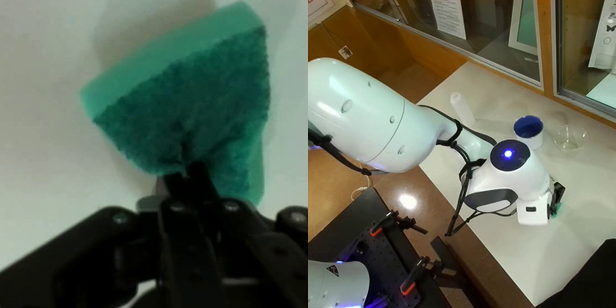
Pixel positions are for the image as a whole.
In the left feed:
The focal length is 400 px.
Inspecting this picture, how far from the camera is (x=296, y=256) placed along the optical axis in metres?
0.101

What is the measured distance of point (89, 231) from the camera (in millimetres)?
112

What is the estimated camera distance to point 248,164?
0.165 metres

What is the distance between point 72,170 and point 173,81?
60 mm

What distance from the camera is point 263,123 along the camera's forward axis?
159 mm

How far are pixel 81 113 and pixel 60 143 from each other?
0.015 m

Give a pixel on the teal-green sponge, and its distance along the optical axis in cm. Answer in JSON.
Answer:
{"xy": [208, 94], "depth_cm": 14.4}

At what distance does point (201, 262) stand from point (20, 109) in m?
0.092

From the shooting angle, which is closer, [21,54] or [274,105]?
[21,54]

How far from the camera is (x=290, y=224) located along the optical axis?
12.3 centimetres

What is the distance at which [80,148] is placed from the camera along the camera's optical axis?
16.4 centimetres

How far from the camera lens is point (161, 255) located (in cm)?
9.9

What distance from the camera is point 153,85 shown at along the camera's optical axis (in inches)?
5.37

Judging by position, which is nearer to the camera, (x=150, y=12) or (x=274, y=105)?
(x=150, y=12)

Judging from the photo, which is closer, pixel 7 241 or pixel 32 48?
pixel 32 48

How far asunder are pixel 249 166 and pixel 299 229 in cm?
4.8

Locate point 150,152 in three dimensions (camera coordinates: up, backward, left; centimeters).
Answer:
(0.1, -15.0, 0.2)

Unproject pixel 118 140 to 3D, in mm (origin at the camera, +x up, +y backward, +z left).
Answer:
(5, -145, 13)
